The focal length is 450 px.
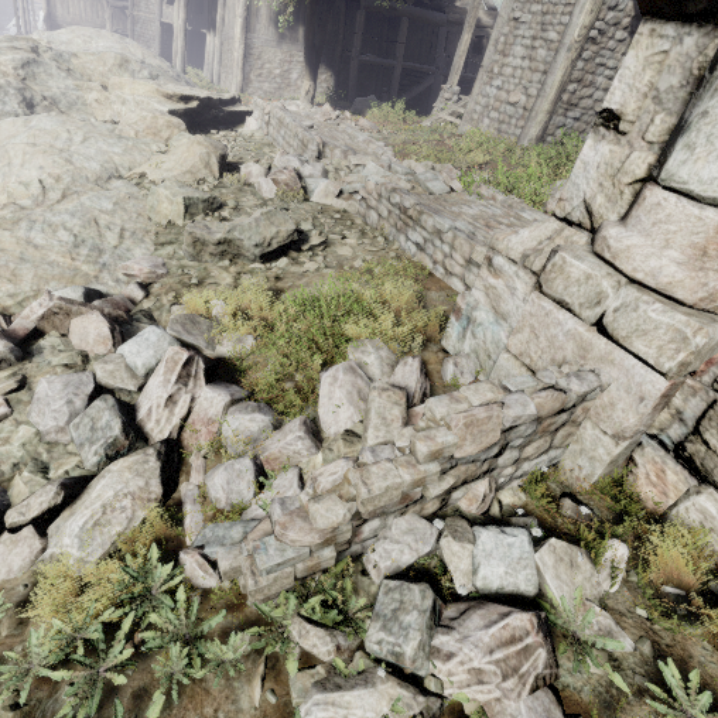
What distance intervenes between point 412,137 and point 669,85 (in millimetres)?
10981

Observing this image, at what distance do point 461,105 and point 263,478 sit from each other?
15.9 metres

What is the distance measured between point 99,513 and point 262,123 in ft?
38.1

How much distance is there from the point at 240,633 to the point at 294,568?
14.8 inches

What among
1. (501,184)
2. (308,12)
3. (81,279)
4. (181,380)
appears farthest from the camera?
(308,12)

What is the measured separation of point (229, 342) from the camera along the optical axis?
3.94 metres

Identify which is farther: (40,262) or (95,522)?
(40,262)

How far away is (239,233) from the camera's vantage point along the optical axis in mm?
4770

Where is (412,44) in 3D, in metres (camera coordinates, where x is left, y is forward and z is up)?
(-2.84, 23.55, 17.15)

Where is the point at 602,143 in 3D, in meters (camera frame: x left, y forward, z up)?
(-1.59, 2.93, 1.43)

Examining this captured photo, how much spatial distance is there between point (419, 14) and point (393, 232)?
70.4 feet

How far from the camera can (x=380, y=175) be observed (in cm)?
718

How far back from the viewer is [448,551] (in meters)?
2.36

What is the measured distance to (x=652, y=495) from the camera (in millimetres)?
2785

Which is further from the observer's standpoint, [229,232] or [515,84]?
[515,84]

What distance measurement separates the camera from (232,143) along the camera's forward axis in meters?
10.2

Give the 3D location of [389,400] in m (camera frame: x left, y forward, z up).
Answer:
(-0.19, 3.04, -0.26)

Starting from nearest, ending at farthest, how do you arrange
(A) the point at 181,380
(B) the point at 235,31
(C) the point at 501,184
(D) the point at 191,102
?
(A) the point at 181,380, (C) the point at 501,184, (D) the point at 191,102, (B) the point at 235,31

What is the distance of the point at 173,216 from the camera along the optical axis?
5.95m

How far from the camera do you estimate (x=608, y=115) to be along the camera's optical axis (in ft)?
9.42

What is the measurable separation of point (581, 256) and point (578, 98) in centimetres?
1083

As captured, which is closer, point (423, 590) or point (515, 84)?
point (423, 590)

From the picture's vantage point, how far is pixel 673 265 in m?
2.33
